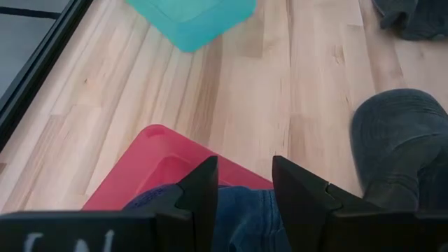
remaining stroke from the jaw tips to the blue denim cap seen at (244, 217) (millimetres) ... 30
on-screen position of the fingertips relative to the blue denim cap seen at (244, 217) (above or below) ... above
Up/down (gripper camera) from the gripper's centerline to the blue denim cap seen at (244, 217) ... down
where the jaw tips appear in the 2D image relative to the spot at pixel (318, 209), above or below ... above
